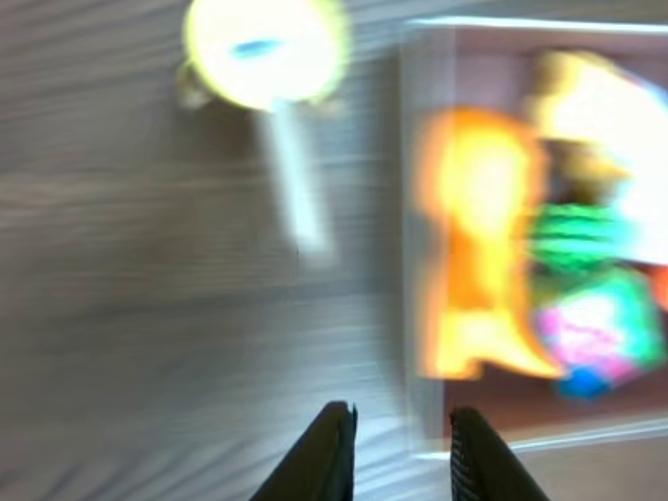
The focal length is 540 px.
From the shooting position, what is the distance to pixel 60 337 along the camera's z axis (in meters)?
0.308

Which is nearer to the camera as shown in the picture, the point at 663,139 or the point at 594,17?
the point at 663,139

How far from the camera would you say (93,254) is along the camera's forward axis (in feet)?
0.984

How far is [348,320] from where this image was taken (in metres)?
0.320

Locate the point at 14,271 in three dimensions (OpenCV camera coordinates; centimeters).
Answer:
(-16.3, 1.0, 29.9)

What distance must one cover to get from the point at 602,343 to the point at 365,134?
6.77 inches

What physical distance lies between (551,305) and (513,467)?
8.74 inches

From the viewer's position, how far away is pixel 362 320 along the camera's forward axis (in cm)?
32.1

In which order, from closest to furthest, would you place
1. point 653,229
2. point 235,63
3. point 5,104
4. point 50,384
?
point 235,63 → point 653,229 → point 5,104 → point 50,384

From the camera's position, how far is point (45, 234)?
11.65 inches

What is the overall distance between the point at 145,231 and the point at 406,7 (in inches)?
7.27

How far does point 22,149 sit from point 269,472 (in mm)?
225

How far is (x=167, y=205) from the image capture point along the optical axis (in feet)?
0.976

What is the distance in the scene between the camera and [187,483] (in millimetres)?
334

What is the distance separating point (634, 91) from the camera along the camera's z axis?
24.7cm

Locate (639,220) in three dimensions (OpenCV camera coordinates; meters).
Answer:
(0.158, -0.016, 0.259)

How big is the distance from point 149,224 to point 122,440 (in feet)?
0.415

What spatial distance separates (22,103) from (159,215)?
8.2cm

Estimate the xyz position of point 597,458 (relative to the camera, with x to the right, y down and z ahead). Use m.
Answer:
(0.186, 0.147, 0.359)

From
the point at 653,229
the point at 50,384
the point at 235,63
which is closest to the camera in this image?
the point at 235,63

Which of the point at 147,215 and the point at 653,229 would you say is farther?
the point at 147,215

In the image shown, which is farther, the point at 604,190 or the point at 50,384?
the point at 50,384

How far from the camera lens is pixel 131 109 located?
0.936ft
